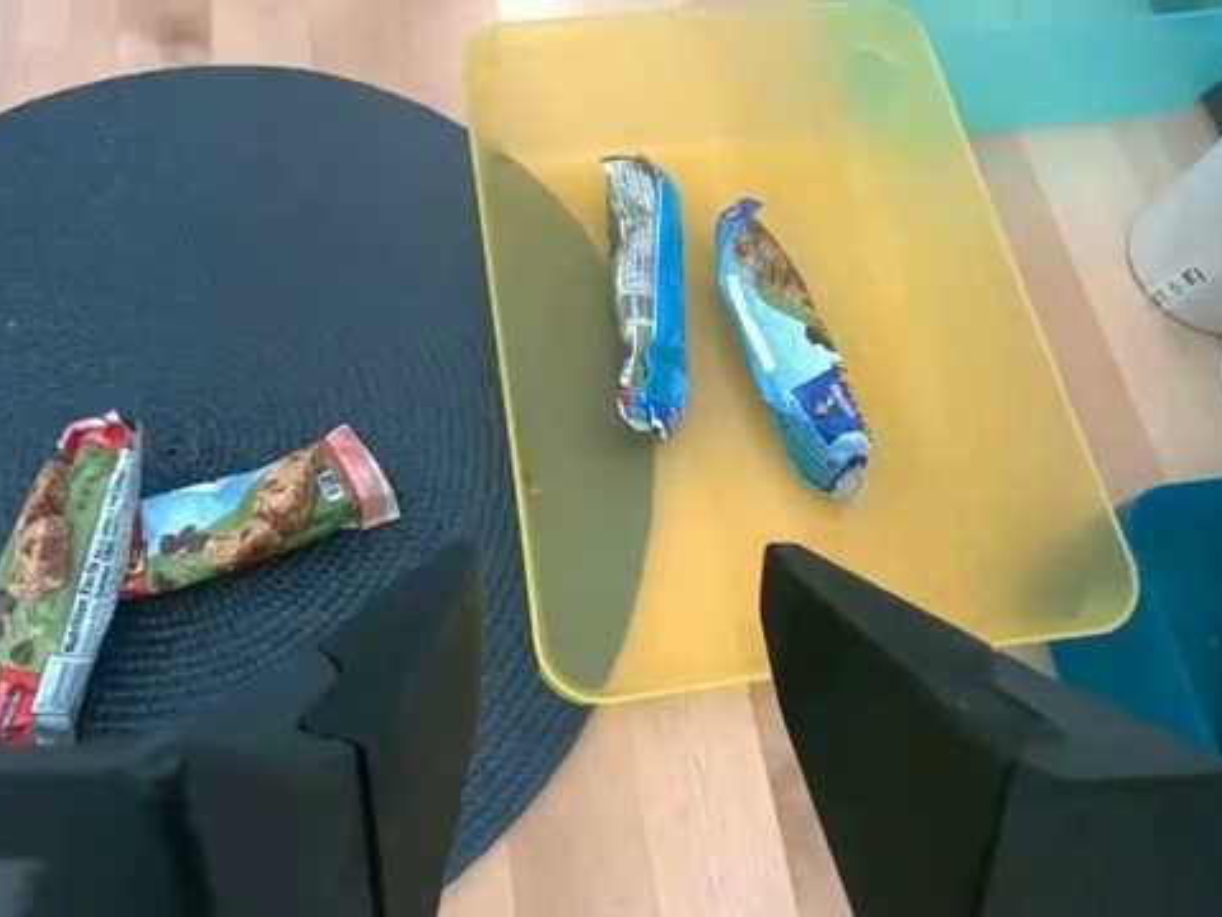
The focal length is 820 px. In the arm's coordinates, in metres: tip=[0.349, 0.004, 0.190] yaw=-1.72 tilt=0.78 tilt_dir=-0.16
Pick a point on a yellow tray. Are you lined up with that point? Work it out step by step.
Yellow tray: at (782, 100)
Going straight down, the gripper lands at: (569, 737)
Error right in the picture ≈ 0.096 m
Error up in the picture ≈ 0.265 m
Picture right, in the arm's axes = (cos(yaw), sin(yaw)) = (cos(-1.72), sin(-1.72)) = (-0.149, -0.989)
Picture up, in the arm's axes = (-sin(yaw), cos(yaw)) = (0.989, -0.149)
Move = error right × picture right + error up × picture up = 0.096 × (-0.149, -0.989) + 0.265 × (0.989, -0.149) = (0.248, -0.134) m
Goal = tip + move = (0.349, 0.004) + (0.248, -0.134) = (0.597, -0.130) m
Distance to move = √(0.248² + (-0.134)²) = 0.282 m
Lined up (within 0.02 m)? 0.282 ≥ 0.02, so no
